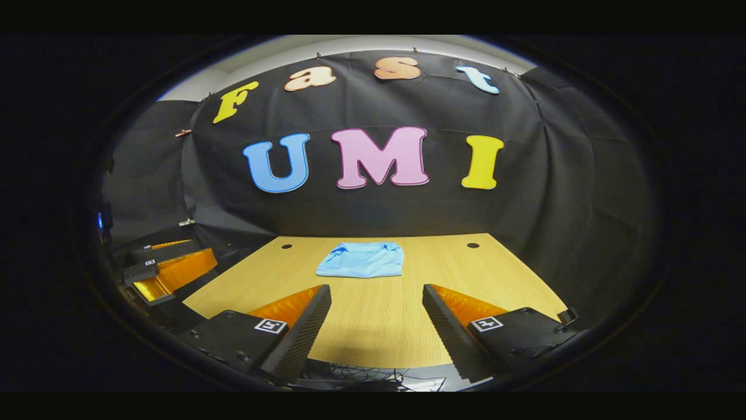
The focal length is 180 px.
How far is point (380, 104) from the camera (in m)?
0.518
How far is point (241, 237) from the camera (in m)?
0.767
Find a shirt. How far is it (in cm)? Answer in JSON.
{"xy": [361, 260], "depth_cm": 68.8}
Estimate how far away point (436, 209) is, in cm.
77.1
